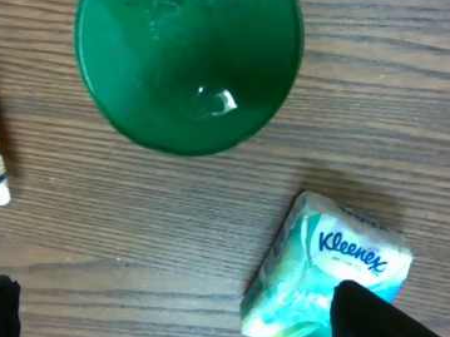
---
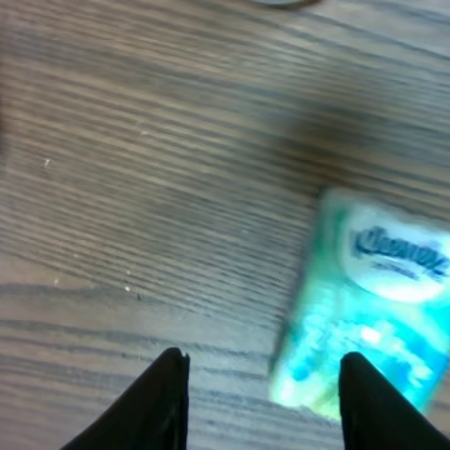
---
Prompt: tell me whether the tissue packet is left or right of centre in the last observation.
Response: right

